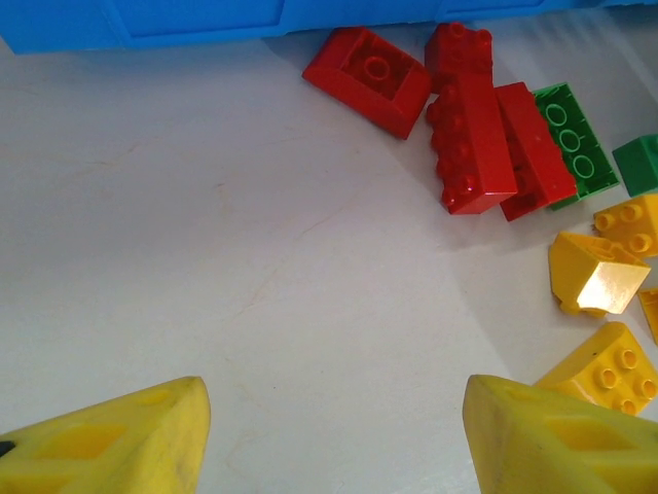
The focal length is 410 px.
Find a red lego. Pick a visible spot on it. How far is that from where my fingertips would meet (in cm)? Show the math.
Where the fingertips would meet: at (336, 397), depth ≈ 9.4 cm
Red lego: at (455, 50), depth ≈ 21.1 cm
Forward = object depth - fingertip depth = 21.1 - 9.4 = 11.7 cm
Right of the fingertips ≈ 6.5 cm
Down from the fingertips ≈ -13.7 cm
Straight-line distance = √(forward² + right² + down²) = √(11.7² + 6.5² + (-13.7)²) = 19.2 cm
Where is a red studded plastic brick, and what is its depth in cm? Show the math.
Location: (357, 67)
Opposite edges: (323, 46), (422, 108)
Apparent span = √((422 - 323)² + (108 - 46)²) = 117 px
Physical span ≈ 5.8 cm
Depth = focal length × physical span / apparent span = 410 × 5.8 / 117 = 20.3 cm
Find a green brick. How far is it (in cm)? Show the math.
Location: (586, 160)
Opposite edges: (541, 90), (586, 197)
Apparent span = √((586 - 541)² + (197 - 90)²) = 116 px
Physical span ≈ 6.4 cm
Depth = focal length × physical span / apparent span = 410 × 6.4 / 116 = 22.6 cm
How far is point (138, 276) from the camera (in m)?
0.17
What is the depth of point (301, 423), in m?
0.17
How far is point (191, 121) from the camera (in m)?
0.19
